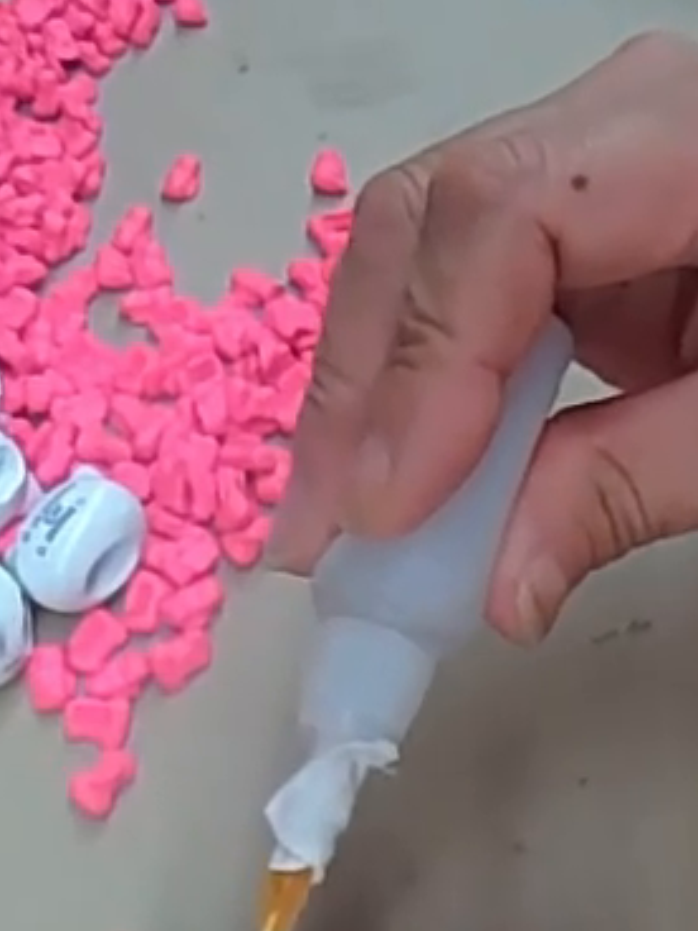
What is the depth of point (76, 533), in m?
0.267
